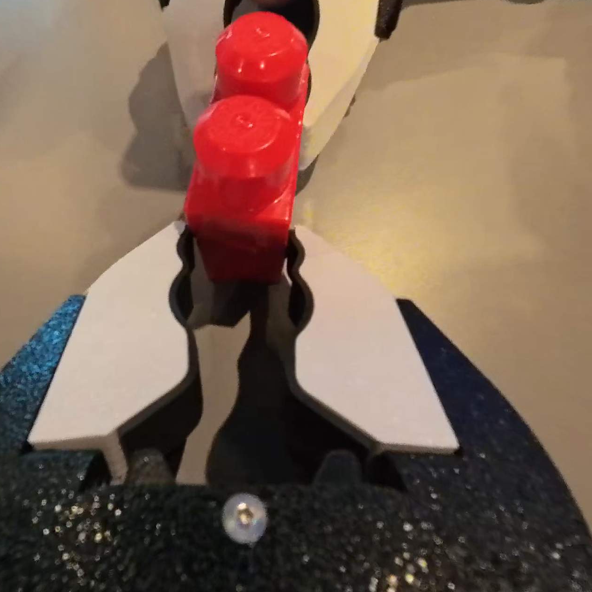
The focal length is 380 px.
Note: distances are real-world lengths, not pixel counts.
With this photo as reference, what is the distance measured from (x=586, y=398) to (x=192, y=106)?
18.7 centimetres

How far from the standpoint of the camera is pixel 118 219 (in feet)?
0.52

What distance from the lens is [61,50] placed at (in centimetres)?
17.9

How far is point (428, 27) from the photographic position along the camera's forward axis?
0.21 m

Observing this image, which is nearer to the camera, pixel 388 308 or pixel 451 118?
pixel 388 308

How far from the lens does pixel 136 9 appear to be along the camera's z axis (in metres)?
0.19

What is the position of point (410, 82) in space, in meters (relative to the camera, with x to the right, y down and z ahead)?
(0.059, -0.117, 0.202)

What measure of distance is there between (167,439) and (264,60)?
96mm

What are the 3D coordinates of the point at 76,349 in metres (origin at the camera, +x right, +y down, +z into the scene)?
(-0.046, 0.011, 0.074)

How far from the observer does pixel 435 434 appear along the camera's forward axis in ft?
0.23

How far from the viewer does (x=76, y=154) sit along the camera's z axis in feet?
0.54

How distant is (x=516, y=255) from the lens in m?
0.18

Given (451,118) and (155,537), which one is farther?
(451,118)

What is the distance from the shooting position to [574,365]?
6.59 inches

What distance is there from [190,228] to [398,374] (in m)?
0.07

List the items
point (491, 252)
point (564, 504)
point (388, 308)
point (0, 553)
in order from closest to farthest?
1. point (0, 553)
2. point (564, 504)
3. point (388, 308)
4. point (491, 252)

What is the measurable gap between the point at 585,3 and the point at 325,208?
217mm

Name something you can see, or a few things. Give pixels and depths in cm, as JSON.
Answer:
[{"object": "red two-stud mega block", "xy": [245, 147], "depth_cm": 8.7}]
